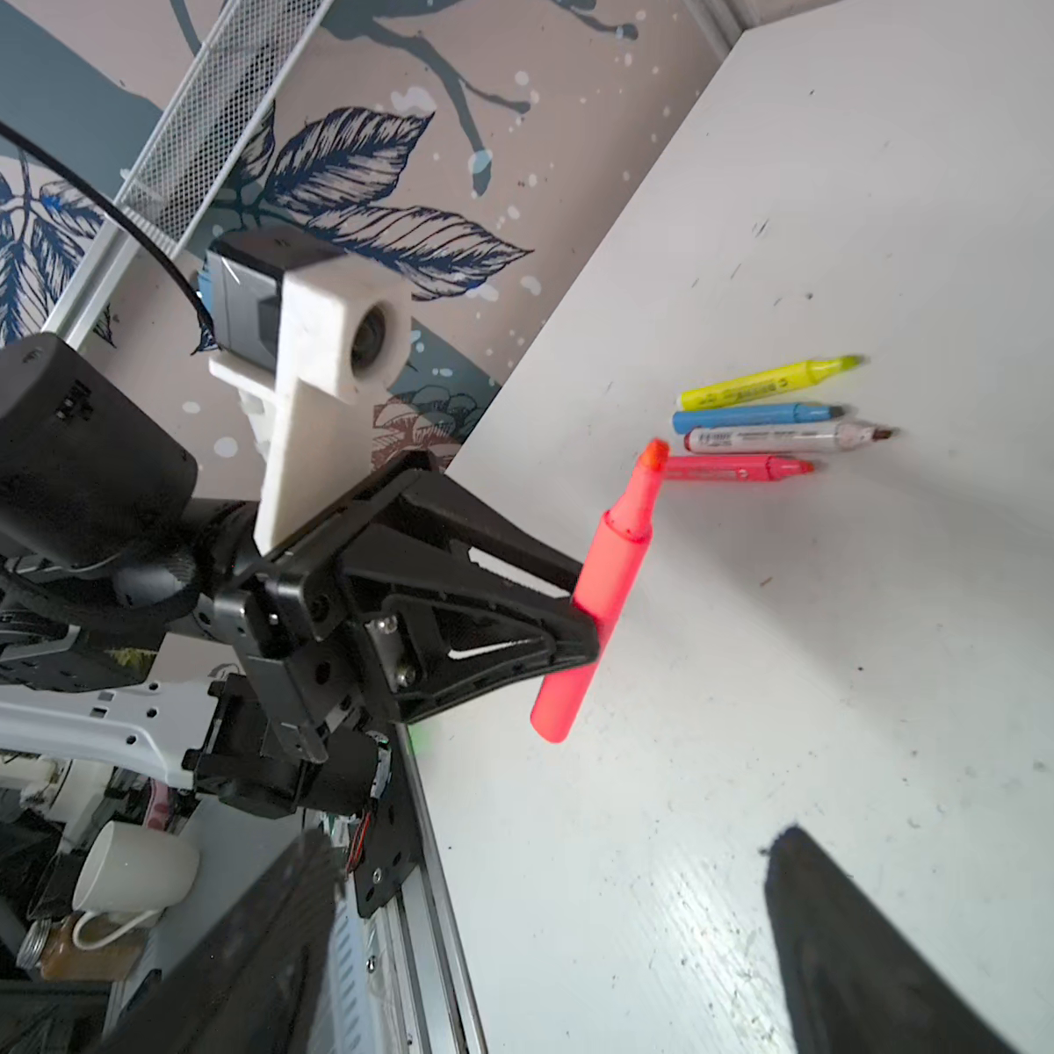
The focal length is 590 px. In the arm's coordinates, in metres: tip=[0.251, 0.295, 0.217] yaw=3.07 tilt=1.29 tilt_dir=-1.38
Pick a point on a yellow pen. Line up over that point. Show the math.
Yellow pen: pixel (804, 375)
Where the gripper would land: (937, 970)
Error right in the picture ~ 0.042 m, after correcting for the viewing angle (in raw pixels, the point is left of the landing spot)
Error up in the picture ~ 0.272 m
Picture right, in the arm's axes = (cos(yaw), sin(yaw)) = (cos(3.07), sin(3.07)) = (-0.997, 0.072)
Picture up, in the arm's axes = (-sin(yaw), cos(yaw)) = (-0.072, -0.997)
Move = error right * picture right + error up * picture up = 0.042 * (-0.997, 0.072) + 0.272 * (-0.072, -0.997) = (-0.061, -0.268) m
Goal = tip + move = (0.251, 0.295) + (-0.061, -0.268) = (0.190, 0.027) m
Distance to move = sqrt((-0.061)**2 + (-0.268)**2) = 0.275 m
Already lined up (within 0.02 m)? 0.275 >= 0.02, so no
